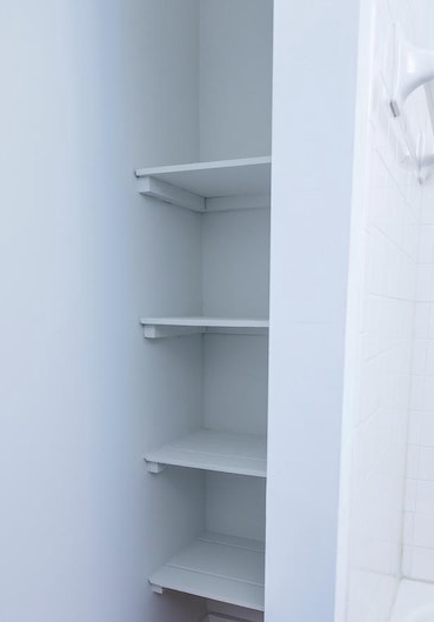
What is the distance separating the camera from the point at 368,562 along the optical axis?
95 cm

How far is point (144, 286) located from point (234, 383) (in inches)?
20.0

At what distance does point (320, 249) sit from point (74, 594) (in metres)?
1.12

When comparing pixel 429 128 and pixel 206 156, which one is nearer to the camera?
pixel 429 128

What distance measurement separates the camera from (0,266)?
1.11 meters

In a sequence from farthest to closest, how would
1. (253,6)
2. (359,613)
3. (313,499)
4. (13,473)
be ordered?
(253,6), (13,473), (359,613), (313,499)

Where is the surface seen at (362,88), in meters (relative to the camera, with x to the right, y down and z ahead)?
(0.21, -0.31, 0.73)

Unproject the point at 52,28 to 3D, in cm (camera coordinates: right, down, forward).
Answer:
(-36, -62, 125)

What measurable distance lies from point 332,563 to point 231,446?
0.91m

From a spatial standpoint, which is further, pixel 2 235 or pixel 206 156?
pixel 206 156

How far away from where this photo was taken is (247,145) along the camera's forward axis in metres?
1.77

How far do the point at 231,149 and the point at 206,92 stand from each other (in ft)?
0.72

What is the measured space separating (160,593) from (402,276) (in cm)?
127

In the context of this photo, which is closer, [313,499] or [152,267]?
[313,499]

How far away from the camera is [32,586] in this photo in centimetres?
114

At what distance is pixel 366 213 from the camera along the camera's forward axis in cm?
77

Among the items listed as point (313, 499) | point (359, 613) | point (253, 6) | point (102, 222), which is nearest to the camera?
point (313, 499)

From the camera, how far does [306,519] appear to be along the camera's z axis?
74cm

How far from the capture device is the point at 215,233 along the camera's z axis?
1.84 m

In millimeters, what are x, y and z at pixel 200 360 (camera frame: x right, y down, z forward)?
(-55, 194, 1850)

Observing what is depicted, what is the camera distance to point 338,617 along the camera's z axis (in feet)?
2.38

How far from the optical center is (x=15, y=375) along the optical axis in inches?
44.6

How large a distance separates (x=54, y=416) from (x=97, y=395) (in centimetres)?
15
